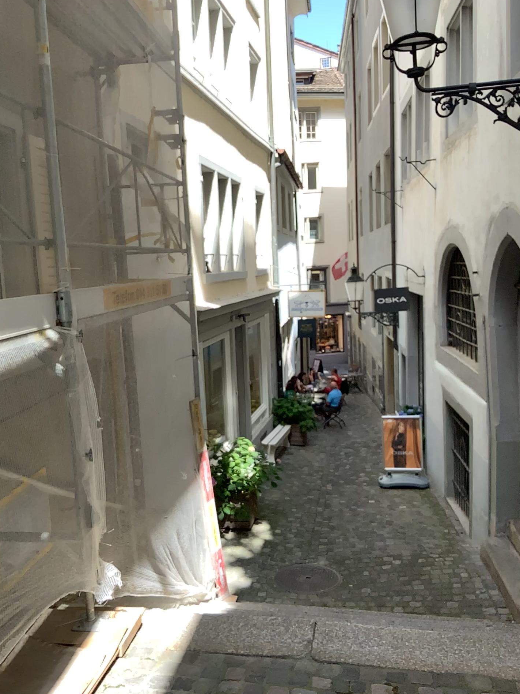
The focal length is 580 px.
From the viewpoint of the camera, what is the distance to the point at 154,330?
391cm

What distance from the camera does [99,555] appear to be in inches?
113

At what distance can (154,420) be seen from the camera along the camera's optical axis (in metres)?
3.85

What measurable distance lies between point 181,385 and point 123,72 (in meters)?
2.06

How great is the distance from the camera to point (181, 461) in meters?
4.11

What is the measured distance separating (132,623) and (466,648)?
1.60m

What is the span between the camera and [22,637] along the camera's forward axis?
2.10m

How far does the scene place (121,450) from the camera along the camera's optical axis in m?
3.42

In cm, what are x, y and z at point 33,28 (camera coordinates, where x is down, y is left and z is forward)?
(-133, 95, 244)

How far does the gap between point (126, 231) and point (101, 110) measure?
2.21ft

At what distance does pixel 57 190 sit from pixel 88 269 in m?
0.46

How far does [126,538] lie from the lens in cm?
351

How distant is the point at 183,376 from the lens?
4.25 metres

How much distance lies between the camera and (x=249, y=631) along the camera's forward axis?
114 inches

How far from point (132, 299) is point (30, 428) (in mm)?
1393

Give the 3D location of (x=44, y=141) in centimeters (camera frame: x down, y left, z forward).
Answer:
(-88, 92, 249)

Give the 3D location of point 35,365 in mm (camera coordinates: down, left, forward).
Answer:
(78, 924, 2411)

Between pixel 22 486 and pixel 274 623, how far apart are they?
4.92 feet
